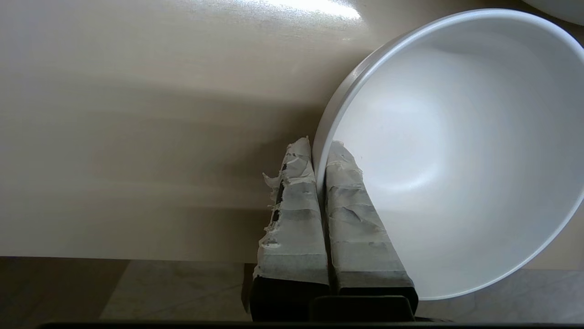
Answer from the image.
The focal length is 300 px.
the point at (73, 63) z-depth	12.5 cm
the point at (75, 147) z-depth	13.6 cm
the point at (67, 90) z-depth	12.8 cm
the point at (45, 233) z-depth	14.7 cm
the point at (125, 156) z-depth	14.2 cm
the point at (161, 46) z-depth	12.9 cm
